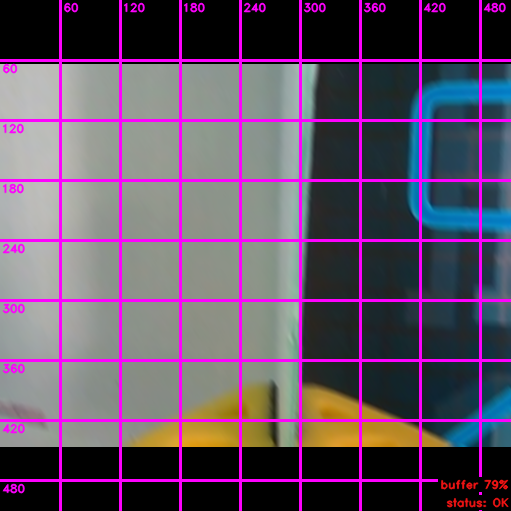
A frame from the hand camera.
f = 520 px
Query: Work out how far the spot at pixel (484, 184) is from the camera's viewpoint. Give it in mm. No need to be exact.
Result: 466 millimeters
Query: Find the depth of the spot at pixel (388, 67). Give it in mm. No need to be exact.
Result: 472 millimeters
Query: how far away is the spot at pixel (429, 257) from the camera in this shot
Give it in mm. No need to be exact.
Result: 490 millimeters
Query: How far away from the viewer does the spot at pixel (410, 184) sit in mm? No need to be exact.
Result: 484 millimeters
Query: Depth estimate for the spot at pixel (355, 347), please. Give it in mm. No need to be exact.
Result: 524 millimeters
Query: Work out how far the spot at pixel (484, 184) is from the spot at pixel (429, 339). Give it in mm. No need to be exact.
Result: 156 millimeters
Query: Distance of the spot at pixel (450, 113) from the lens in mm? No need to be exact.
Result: 464 millimeters
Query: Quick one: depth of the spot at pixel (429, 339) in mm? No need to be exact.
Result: 503 millimeters
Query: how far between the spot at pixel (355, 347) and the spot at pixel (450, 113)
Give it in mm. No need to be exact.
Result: 242 millimeters
